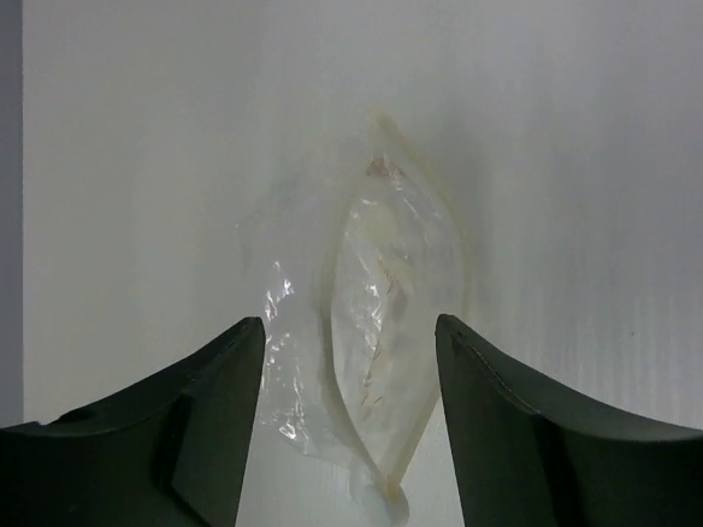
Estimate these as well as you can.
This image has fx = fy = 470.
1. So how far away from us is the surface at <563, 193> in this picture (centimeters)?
The camera is 21.3 centimeters from the surface at <563, 193>.
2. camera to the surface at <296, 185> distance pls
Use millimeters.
About 281 millimeters.
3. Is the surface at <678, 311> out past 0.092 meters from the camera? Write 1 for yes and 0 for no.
1
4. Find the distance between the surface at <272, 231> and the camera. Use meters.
0.290 meters from the camera.
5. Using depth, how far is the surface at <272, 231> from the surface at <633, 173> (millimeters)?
approx 192 millimeters
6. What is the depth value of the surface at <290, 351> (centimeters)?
Maybe 28.4 centimeters.
